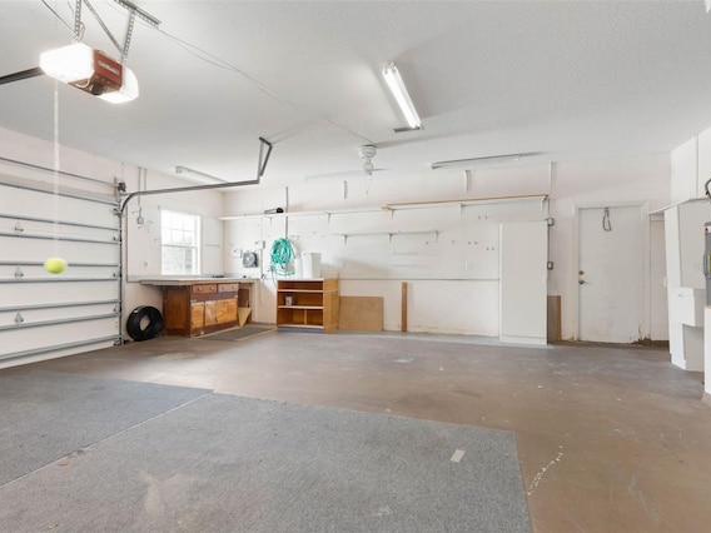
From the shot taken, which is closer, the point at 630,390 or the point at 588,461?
the point at 588,461

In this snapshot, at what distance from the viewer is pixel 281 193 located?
775 cm

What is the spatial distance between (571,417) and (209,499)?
2.69 meters

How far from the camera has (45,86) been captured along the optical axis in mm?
3345

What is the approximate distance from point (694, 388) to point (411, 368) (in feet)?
8.89

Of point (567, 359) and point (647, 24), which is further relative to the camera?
point (567, 359)

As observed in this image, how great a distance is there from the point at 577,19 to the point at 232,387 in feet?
13.6

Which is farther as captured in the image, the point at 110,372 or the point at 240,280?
the point at 240,280

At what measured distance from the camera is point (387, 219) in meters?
7.03

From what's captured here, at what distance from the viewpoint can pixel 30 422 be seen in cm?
263

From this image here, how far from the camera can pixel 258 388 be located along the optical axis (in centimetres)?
351

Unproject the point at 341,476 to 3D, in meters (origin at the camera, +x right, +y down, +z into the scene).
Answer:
(-0.09, 1.18, 2.03)

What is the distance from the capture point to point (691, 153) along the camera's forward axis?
5.06 metres

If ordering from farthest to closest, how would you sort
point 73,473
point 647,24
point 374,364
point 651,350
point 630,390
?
1. point 651,350
2. point 374,364
3. point 630,390
4. point 647,24
5. point 73,473

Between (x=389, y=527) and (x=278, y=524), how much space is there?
505mm

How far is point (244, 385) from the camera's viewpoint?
3578mm

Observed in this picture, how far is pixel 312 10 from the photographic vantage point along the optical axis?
2411mm

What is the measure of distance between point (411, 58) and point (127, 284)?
5.52 meters

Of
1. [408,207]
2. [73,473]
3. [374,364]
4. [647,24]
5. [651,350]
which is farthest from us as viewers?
[408,207]

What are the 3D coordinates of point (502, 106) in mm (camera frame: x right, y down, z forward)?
(1573, -1722, 3953)

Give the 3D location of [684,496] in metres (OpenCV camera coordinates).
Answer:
(1.69, 1.19, 1.94)

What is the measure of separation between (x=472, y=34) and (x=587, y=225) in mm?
4492

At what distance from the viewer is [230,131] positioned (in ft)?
14.8
